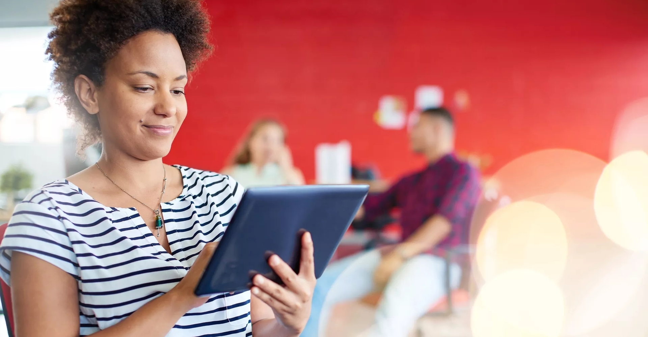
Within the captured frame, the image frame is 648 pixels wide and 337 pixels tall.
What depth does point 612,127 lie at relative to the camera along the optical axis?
4.88 m

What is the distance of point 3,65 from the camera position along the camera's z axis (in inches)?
182

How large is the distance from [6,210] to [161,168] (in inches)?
112

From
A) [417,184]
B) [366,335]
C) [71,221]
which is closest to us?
[71,221]

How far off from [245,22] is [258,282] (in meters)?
4.26

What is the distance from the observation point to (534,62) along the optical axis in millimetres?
4828

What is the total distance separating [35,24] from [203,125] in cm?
169

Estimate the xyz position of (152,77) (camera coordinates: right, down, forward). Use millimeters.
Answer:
(-318, -170, 956)

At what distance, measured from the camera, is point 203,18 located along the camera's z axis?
117 centimetres

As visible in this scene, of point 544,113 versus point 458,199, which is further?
point 544,113

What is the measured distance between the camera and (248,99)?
480 cm

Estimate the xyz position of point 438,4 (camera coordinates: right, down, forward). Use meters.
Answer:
(1.07, -1.52, 4.77)

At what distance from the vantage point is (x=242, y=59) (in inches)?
188

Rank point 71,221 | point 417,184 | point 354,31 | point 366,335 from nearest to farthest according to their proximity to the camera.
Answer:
1. point 71,221
2. point 366,335
3. point 417,184
4. point 354,31

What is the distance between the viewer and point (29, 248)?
0.83 metres

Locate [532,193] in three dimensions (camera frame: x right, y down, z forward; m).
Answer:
(1.98, 0.24, 4.88)

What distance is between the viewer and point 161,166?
1089mm

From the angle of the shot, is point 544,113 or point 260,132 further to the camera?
point 544,113

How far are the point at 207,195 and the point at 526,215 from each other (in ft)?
13.9

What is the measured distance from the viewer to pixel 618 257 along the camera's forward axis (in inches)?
178

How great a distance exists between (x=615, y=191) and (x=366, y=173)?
8.01 ft

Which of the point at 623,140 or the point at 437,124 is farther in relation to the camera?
the point at 623,140

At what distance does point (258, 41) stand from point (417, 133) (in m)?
2.20
